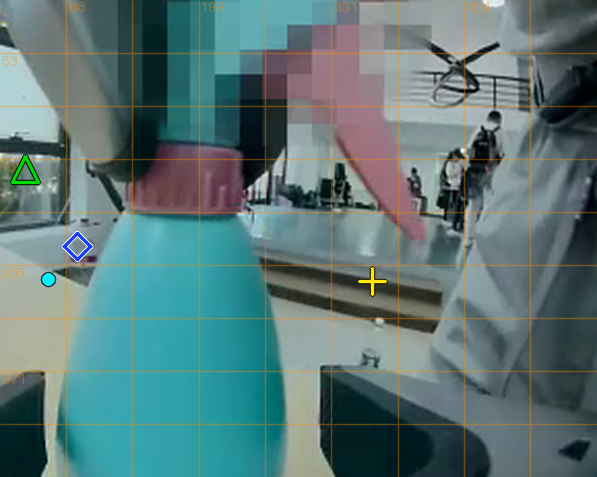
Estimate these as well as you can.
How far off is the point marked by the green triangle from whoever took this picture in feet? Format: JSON {"estimate_ft": 5.8}
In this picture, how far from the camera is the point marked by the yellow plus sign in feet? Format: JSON {"estimate_ft": 9.8}
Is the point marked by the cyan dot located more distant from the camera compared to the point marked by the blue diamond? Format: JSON {"estimate": false}
